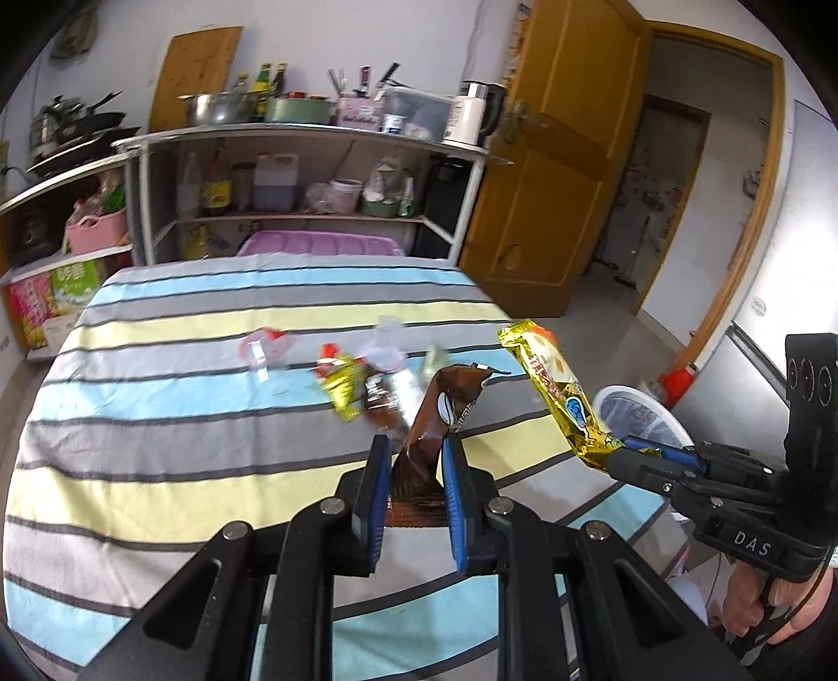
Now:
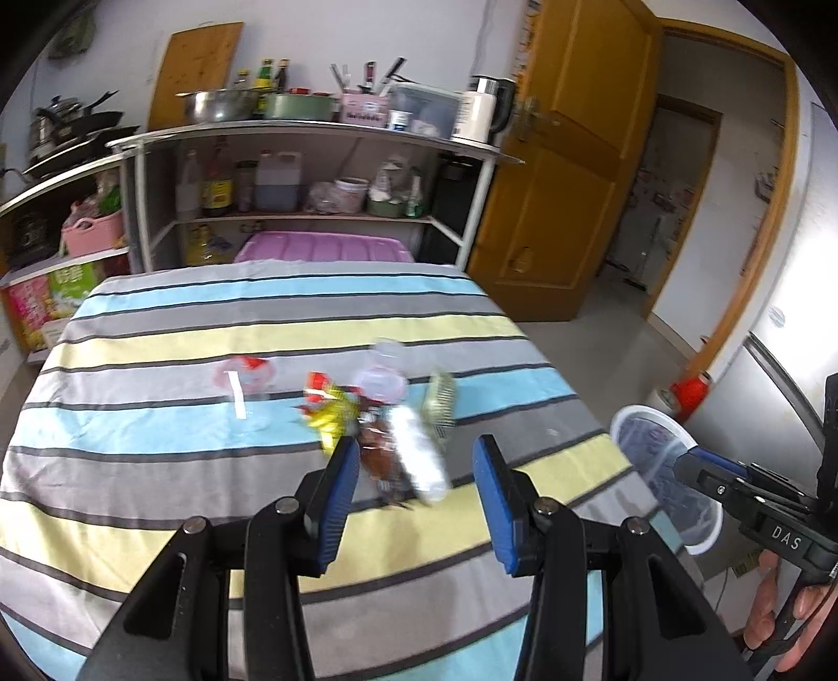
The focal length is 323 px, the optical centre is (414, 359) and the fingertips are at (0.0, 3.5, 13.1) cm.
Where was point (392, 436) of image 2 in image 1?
[395, 395]
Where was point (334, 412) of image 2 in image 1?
[345, 374]
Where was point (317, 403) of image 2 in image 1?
[329, 368]
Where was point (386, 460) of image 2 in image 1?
[391, 415]
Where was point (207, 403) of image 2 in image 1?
[230, 372]
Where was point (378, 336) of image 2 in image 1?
[379, 318]
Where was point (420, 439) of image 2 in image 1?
[420, 397]
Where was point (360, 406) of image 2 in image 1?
[366, 373]
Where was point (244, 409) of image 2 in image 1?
[264, 377]
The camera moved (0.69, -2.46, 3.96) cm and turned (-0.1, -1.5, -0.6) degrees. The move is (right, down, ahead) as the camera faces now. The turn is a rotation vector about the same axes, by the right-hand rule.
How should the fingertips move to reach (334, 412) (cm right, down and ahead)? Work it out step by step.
Match in image 1: (345, 374)
Lens distortion: small
With the camera's turn undone = (345, 374) rotated by (0.1, 1.5, 0.6) degrees = (354, 373)
Parallax in y = 373 - 412 = -39 px
Pixels from centre = 373 - 359 = 14 px
Depth = (focal length * move down - pixels from centre * move ahead) / parallax = (323 * (-2.46) - 14 * 3.96) / (-39) = (-794.58 - 55.44) / (-39) = -850.02 / (-39) = 21.8 cm
Right of the camera = (x - centre x) * depth / focal length = (334 - 414) * 21.8 / 323 = -5.4 cm
Down from the camera = (y - centre y) * depth / focal length = (412 - 359) * 21.8 / 323 = 3.6 cm
From the fingertips = (right, down, depth) - fingertips = (-5.4, 3.6, 21.8) - (0.0, 3.5, 13.1) = (-5.4, 0.1, 8.7) cm
Is that point where the fingertips would close? no
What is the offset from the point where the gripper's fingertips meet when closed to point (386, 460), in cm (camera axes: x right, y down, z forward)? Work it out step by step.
Match in image 1: (391, 415)
Lens distortion: too large to triangulate
Depth ~ 20.3 cm
Right of the camera ~ -1.8 cm
Down from the camera ~ 6.6 cm
From the fingertips = (right, down, depth) - fingertips = (-1.8, 6.6, 20.3) - (0.0, 3.5, 13.1) = (-1.8, 3.1, 7.2) cm
Is that point where the fingertips would close? no
